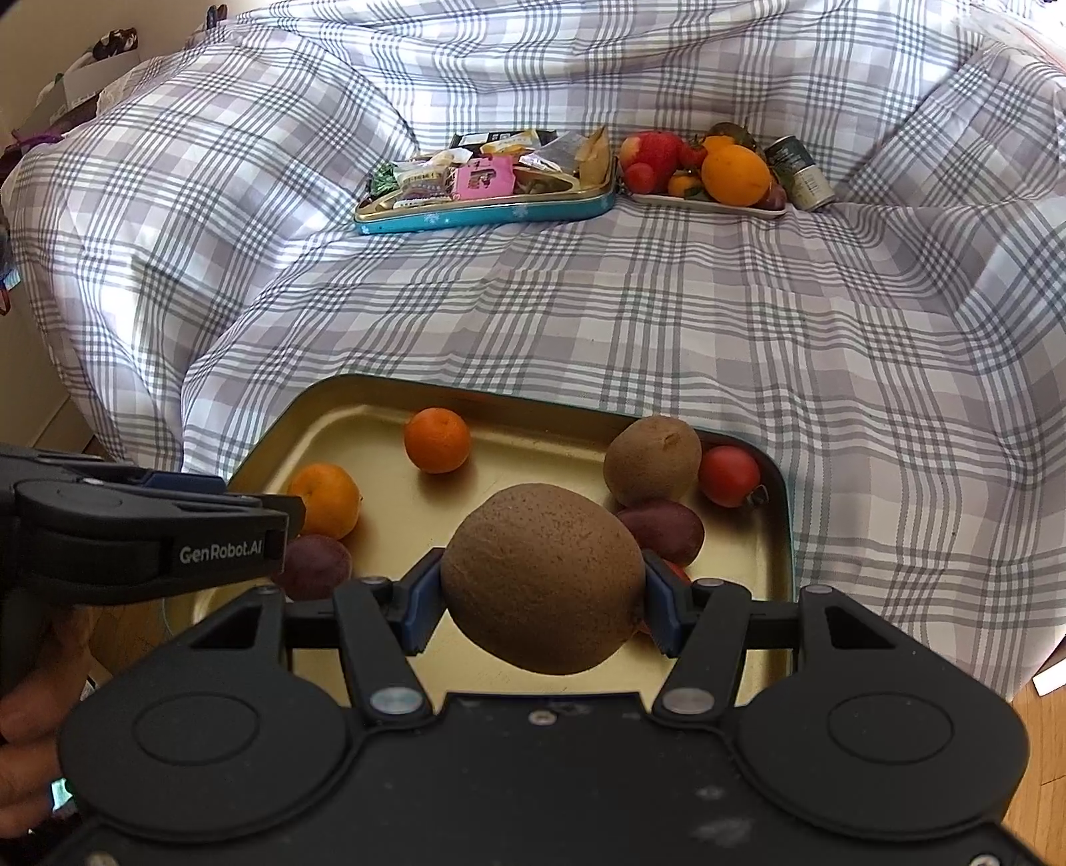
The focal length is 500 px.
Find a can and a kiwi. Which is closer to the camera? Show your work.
Can: pixel (808, 190), depth ~ 48.1 cm
Kiwi: pixel (541, 572), depth ~ 10.7 cm
Comparison: 10.7 < 48.1
Answer: kiwi
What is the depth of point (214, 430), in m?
0.341
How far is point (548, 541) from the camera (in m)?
0.110
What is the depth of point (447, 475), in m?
0.297
